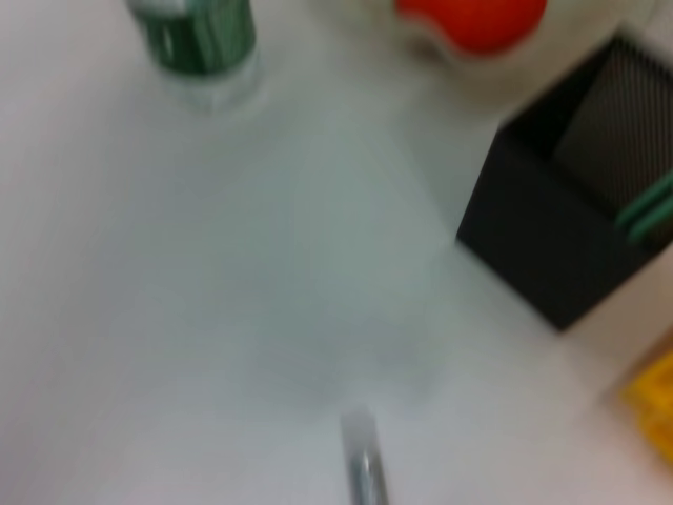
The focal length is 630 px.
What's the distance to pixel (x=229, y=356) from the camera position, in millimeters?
305mm or so.
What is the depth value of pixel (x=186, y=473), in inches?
It's roughly 11.2in from the lens.
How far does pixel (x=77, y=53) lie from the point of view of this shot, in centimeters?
That's 37.7cm.
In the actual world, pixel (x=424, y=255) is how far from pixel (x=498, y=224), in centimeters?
approx 5.1cm
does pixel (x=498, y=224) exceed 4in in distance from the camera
yep
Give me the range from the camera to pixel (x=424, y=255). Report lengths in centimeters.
It's about 32.3cm away.
